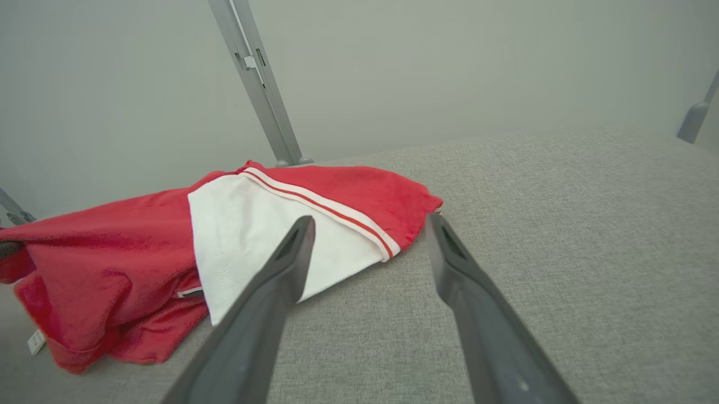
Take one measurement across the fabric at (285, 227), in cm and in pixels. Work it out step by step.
True span ~ 18.5 cm
Endpoints: (195, 253), (426, 189)
Span in pixels = sqrt((426 - 195)**2 + (253 - 189)**2) = 240 px
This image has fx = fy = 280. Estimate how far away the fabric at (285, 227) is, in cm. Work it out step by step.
Distance = focal length * true span / span in pixels = 280 * 18.5 / 240 = 21.6 cm
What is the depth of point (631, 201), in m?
0.23
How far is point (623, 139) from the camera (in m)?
0.31
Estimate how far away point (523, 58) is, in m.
0.56
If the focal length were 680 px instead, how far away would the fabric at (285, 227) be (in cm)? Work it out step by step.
Distance = focal length * true span / span in pixels = 680 * 18.5 / 240 = 52.4 cm
